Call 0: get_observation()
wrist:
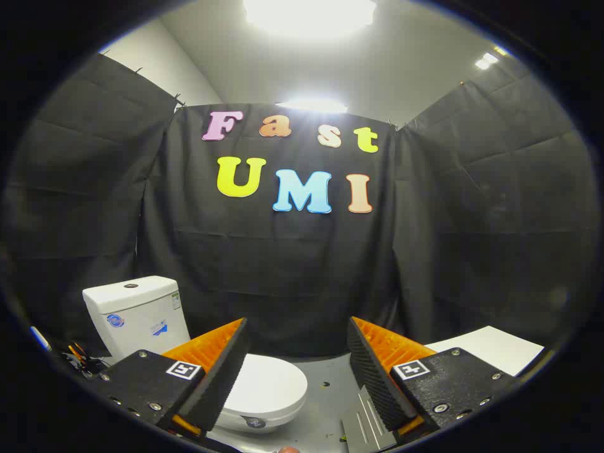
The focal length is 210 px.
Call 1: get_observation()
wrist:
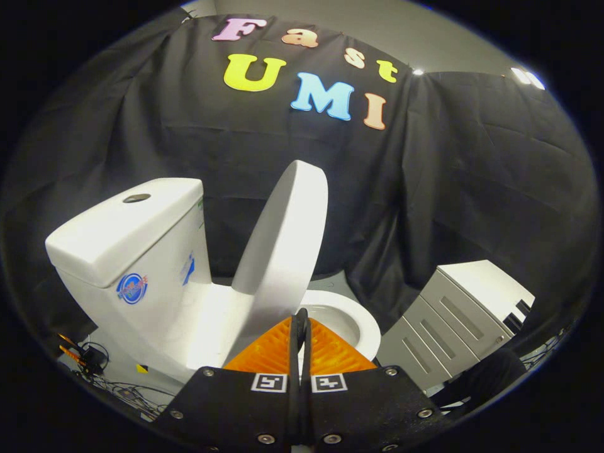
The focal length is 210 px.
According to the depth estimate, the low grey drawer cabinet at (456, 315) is 0.370 m from the camera.
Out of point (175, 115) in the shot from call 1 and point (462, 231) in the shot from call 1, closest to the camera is point (175, 115) in the shot from call 1.
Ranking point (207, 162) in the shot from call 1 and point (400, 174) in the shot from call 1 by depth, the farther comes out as point (400, 174) in the shot from call 1.
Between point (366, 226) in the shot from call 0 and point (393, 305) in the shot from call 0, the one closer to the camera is point (393, 305) in the shot from call 0.
